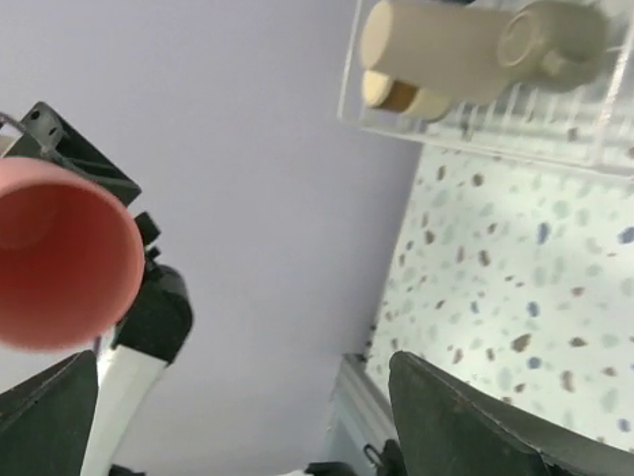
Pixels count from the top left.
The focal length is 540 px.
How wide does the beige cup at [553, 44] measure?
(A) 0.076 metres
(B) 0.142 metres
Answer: (A)
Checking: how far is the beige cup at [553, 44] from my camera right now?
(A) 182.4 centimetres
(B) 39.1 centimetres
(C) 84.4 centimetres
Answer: (B)
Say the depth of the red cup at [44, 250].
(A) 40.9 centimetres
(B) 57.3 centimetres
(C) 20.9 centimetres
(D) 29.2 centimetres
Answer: (D)
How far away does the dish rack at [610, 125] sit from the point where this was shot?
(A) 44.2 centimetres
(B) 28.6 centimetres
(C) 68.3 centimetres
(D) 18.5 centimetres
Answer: (A)
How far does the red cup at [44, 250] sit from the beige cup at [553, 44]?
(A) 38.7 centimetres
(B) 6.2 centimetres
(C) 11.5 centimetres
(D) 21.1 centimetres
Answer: (A)
